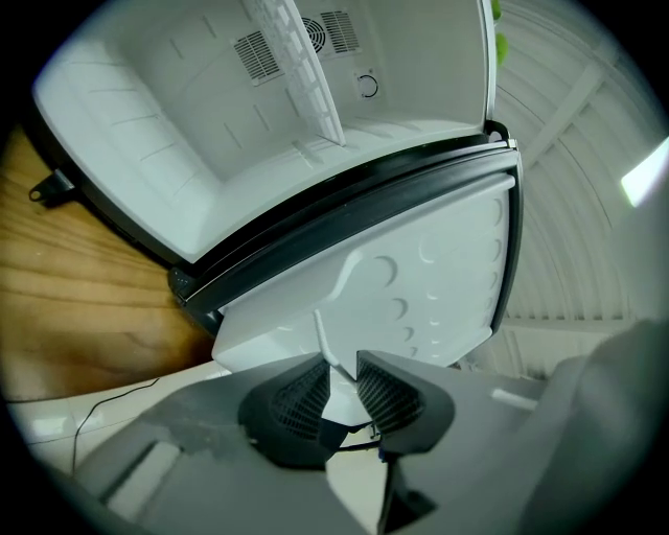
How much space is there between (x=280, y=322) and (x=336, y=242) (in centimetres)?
7.4

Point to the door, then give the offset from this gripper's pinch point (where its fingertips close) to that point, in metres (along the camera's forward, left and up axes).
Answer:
[418,282], offset (0.061, -0.083, 0.040)

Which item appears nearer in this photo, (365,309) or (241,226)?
(241,226)

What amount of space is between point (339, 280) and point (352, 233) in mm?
46

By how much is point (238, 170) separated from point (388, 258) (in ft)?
1.020

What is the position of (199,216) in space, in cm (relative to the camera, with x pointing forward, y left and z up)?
(16.6, 19.2, 7.5)

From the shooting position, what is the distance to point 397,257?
15.3 centimetres

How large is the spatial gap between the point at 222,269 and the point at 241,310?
4.5 centimetres

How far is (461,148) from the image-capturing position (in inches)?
4.38

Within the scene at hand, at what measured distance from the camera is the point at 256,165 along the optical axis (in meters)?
0.216

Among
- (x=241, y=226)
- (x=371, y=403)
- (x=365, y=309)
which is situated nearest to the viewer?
(x=371, y=403)

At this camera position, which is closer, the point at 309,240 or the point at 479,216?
the point at 309,240

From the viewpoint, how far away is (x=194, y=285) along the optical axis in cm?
13.4

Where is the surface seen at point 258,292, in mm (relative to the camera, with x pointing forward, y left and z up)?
(135, 74, -19)

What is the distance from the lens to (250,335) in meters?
0.098

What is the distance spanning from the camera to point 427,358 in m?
0.250

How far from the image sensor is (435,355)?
0.251 m

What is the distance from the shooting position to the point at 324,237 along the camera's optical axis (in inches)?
4.85
